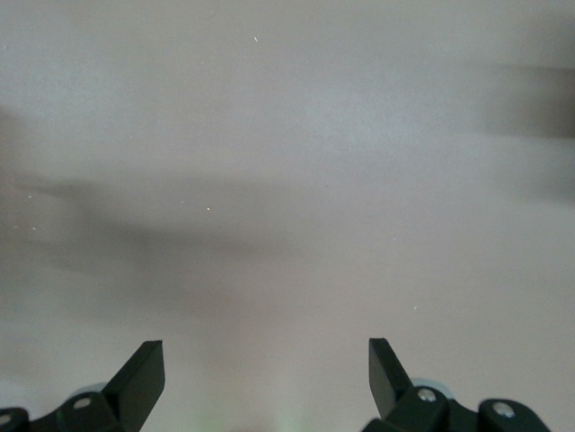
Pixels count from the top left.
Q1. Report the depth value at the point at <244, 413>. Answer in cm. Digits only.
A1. 65.7

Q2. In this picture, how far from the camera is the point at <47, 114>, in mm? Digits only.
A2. 565

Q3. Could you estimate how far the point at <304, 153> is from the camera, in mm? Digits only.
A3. 555

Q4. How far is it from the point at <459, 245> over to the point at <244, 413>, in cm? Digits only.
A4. 49.8

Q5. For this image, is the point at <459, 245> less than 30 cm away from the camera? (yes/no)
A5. No

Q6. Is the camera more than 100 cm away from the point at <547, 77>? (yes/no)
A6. No

